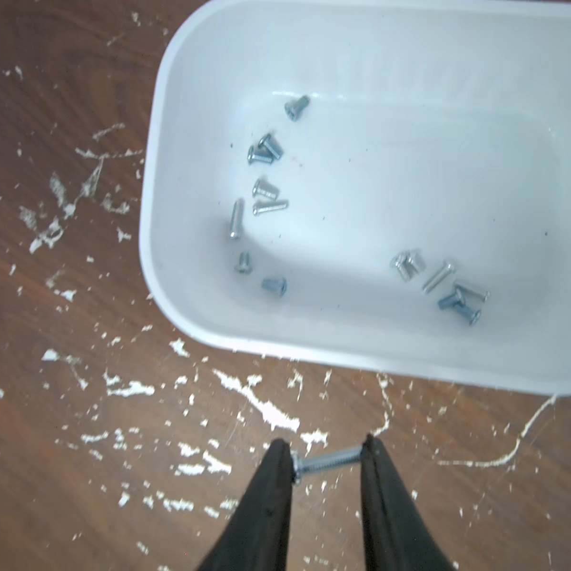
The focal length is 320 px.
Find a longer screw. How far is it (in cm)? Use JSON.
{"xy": [448, 268], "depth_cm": 20.6}
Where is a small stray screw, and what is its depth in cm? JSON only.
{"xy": [264, 207], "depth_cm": 21.4}
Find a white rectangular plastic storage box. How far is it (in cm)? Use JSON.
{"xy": [489, 135], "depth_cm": 20.3}
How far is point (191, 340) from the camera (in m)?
0.222
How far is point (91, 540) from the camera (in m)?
0.228
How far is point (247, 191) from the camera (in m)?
0.216
